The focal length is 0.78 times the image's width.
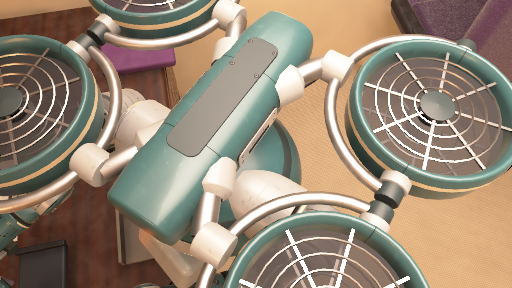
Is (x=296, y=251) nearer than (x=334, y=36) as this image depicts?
Yes

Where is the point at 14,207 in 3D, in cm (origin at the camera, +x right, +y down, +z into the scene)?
(-30.4, 8.0, 50.5)

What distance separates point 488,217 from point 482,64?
164.5 cm

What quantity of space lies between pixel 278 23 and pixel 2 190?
0.45 metres

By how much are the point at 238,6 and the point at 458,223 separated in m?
1.74

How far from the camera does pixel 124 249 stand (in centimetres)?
108.7

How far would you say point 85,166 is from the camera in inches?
20.22

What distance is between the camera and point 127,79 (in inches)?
53.80

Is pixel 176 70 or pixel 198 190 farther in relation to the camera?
pixel 176 70

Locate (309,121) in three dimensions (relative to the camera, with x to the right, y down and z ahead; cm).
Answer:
(29.2, -12.3, 218.9)

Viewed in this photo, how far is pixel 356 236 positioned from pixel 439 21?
158.8 cm

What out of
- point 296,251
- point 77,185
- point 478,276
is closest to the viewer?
point 296,251

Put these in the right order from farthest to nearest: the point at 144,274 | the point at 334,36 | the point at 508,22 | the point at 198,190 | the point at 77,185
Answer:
1. the point at 334,36
2. the point at 508,22
3. the point at 77,185
4. the point at 144,274
5. the point at 198,190

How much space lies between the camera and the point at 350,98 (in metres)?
0.57

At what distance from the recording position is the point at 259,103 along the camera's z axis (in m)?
0.55

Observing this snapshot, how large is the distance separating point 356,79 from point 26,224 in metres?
0.68

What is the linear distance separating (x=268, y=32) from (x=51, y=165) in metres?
0.35

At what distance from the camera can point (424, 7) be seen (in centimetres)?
180.5

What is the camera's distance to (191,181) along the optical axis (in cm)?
49.1

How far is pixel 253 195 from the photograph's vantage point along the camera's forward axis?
0.58 meters

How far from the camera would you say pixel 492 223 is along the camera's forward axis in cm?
193.2

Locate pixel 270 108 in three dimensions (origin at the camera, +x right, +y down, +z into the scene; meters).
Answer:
(0.021, -0.050, 0.567)

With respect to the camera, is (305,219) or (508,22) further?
(508,22)
